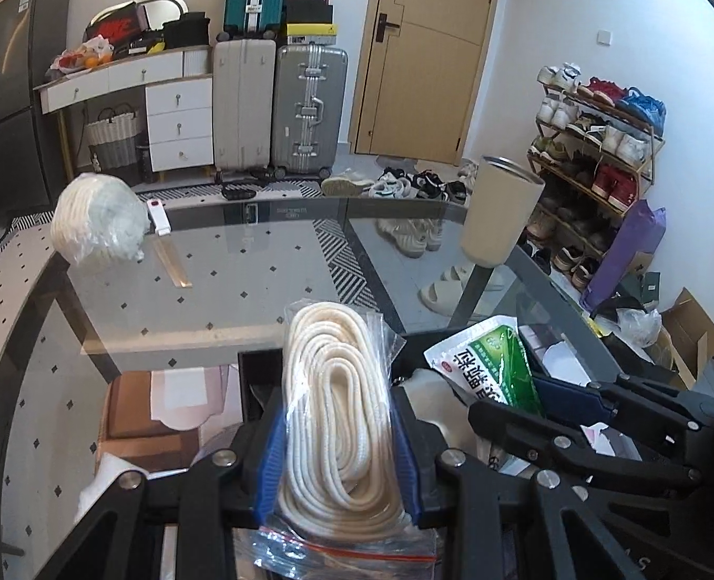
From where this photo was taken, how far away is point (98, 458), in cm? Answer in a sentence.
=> That's 13.7 centimetres.
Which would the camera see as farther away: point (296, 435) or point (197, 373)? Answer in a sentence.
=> I'd go with point (197, 373).
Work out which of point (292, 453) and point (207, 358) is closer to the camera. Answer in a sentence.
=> The closer one is point (292, 453).
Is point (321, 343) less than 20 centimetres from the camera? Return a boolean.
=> true
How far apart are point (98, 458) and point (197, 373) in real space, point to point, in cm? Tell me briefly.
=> Close to 10.1 centimetres.
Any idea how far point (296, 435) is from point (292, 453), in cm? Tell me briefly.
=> About 0.6 centimetres.
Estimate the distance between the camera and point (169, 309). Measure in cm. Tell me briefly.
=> Roughly 25.4 centimetres.
